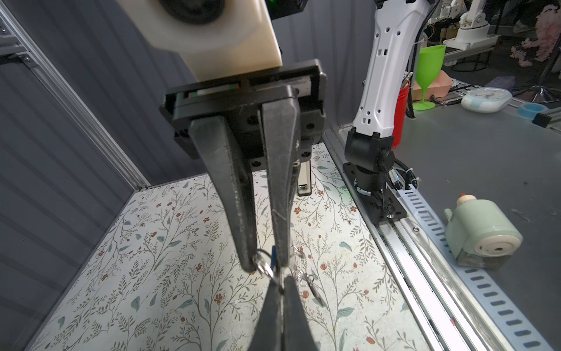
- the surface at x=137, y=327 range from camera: 14 in
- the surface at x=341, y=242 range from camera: 16 in
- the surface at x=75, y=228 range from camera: 21 in
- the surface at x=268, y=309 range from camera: 3 in
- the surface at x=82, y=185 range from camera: 23 in
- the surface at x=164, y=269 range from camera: 18 in
